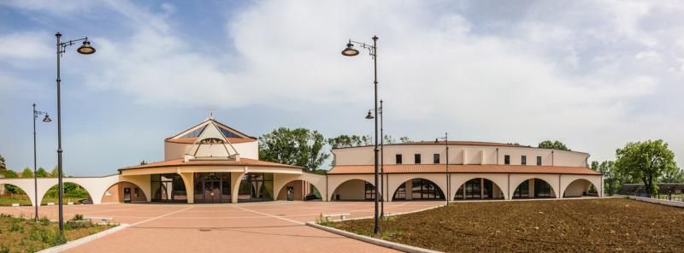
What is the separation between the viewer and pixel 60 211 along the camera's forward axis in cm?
1548

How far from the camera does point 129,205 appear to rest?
39938mm

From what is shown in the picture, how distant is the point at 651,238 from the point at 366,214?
15056 mm

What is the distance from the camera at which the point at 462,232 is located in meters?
17.2

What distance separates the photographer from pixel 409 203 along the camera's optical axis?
4016 cm

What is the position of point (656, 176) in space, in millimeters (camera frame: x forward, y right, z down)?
(62562, 42038, 6692)

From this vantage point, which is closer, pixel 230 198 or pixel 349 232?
pixel 349 232

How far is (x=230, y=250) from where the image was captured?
13.8 m

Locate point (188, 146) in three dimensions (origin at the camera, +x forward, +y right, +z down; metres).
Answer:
(49.28, -16.17, 2.12)

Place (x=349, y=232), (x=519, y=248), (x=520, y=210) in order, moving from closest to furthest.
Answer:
1. (x=519, y=248)
2. (x=349, y=232)
3. (x=520, y=210)

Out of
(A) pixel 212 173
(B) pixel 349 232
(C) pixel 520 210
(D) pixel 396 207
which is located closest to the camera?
(B) pixel 349 232

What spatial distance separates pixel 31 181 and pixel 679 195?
74.2m

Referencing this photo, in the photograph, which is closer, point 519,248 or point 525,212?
point 519,248

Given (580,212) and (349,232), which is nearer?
(349,232)

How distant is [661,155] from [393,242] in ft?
204

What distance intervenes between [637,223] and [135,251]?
67.1 ft

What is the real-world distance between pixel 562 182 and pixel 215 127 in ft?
119

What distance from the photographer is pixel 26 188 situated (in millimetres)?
42500

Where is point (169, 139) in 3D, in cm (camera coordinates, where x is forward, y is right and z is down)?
(5084, -1873, 144)

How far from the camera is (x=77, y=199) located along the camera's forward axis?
176 ft

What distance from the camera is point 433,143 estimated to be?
51938mm

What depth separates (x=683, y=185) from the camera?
69.1 metres

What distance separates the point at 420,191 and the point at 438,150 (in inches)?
187
